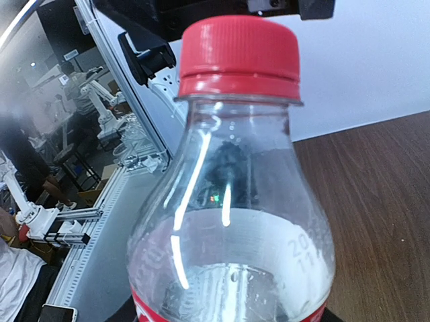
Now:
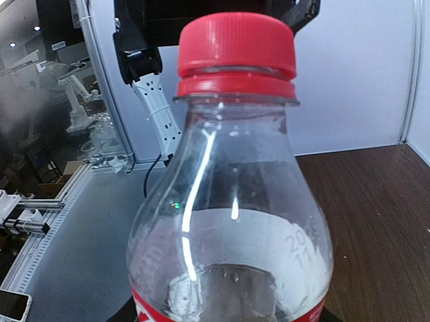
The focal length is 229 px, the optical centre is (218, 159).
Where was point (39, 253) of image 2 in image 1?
[81, 265]
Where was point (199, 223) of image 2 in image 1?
moved
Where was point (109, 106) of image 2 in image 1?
[134, 106]
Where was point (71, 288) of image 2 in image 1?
[115, 297]
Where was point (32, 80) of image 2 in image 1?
[58, 94]
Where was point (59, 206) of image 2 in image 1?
[97, 215]
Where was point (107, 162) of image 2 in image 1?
[142, 162]
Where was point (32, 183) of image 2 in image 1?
[73, 192]
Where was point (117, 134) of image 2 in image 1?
[147, 133]
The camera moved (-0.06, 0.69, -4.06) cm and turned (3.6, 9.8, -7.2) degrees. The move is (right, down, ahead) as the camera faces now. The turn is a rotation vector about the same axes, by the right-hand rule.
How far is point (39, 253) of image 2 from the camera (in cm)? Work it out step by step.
Match in image 1: (81, 265)
Lens distortion: too large to triangulate
Estimated depth ~ 47.0 cm
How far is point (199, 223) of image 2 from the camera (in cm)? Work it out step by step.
Match in image 1: it moved, so can't triangulate
Estimated depth ~ 6.0 cm
